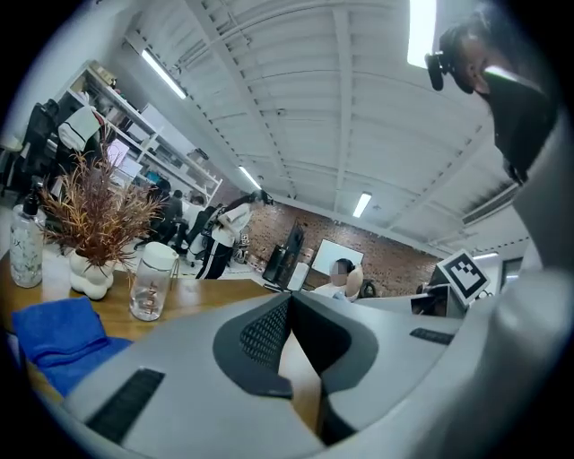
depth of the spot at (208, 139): 9.2 feet
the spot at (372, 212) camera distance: 10.9 feet
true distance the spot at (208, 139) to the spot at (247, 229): 9.5 feet
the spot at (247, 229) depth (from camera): 14.6 feet
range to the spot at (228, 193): 14.1 feet
